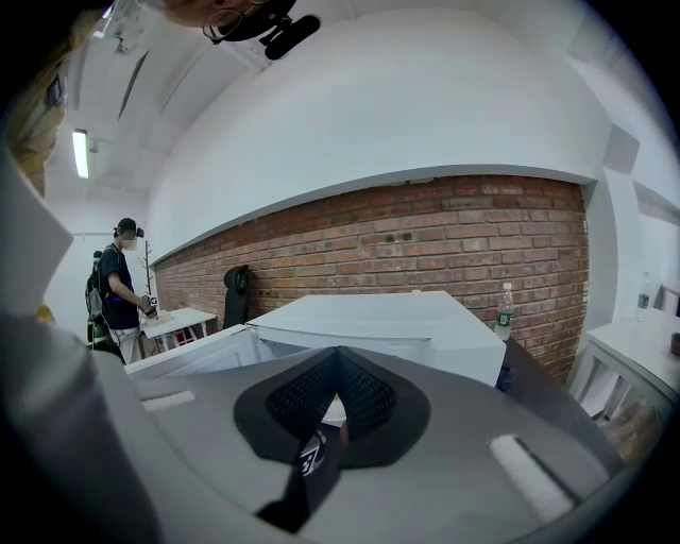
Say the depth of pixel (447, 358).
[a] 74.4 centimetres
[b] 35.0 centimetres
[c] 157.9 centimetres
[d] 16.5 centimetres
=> d
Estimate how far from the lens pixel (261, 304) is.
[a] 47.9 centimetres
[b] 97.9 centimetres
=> b
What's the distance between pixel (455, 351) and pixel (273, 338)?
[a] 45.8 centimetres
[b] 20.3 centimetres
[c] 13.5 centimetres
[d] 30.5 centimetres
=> d
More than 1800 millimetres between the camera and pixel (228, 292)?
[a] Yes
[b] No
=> b
